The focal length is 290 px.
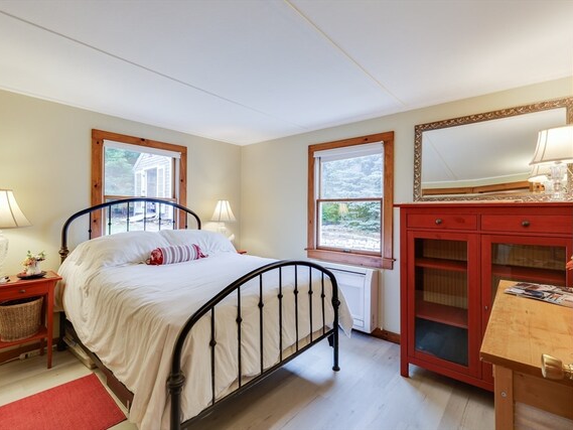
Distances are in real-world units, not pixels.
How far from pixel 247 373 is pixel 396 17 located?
212 cm

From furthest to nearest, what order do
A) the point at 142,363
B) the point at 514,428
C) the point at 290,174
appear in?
the point at 290,174 > the point at 142,363 > the point at 514,428

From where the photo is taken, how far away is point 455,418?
1841mm

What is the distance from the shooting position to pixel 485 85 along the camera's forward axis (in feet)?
7.73

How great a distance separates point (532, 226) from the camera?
179cm

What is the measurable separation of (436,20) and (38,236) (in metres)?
3.49

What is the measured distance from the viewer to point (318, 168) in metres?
3.63

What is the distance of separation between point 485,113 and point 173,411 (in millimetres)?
3036

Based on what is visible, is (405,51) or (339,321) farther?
(339,321)

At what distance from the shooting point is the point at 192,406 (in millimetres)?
1337

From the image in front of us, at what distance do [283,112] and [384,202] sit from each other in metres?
1.41

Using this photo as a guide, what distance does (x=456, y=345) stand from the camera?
213 cm

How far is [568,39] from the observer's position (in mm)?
1746

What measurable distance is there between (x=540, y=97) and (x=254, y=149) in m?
3.16

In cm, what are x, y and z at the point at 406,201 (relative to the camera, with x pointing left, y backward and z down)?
(-119, -288, -13)

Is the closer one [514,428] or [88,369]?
[514,428]

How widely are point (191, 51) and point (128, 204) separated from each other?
2025 mm

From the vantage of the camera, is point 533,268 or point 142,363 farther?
point 533,268

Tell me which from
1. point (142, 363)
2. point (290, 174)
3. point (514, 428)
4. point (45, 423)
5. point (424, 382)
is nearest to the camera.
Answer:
point (514, 428)

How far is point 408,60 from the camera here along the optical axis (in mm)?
2015

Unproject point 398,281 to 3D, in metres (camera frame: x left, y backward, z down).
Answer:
(-1.12, -2.91, 0.66)

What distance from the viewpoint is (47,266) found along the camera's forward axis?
8.77 feet

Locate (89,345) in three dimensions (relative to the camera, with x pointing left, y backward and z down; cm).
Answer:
(138, -201, 91)
